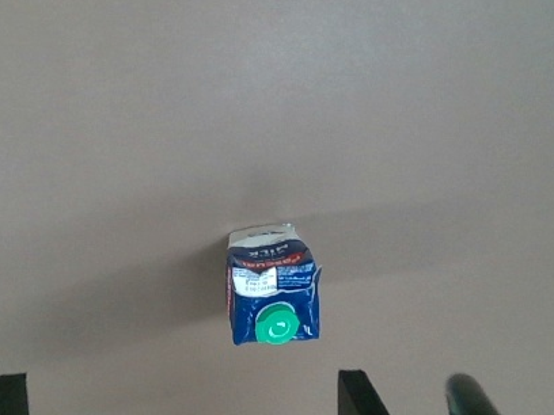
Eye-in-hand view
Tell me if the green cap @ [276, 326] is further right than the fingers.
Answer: yep
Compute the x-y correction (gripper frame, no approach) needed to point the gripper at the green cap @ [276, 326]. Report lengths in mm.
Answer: right 59 millimeters and down 75 millimeters
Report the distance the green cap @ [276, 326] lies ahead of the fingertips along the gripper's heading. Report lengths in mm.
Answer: 237 millimeters
